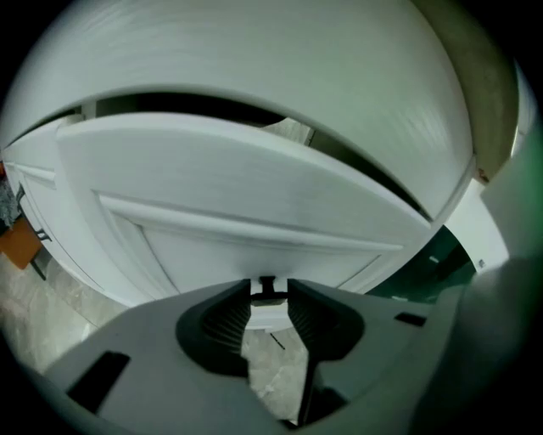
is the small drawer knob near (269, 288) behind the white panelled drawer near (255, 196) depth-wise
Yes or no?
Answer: Yes.
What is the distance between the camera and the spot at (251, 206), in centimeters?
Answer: 6.4
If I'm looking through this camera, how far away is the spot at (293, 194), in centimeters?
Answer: 6.3
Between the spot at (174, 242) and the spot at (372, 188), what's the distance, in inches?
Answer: 5.4
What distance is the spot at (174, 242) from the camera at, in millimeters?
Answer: 77
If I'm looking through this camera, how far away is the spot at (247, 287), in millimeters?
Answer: 96
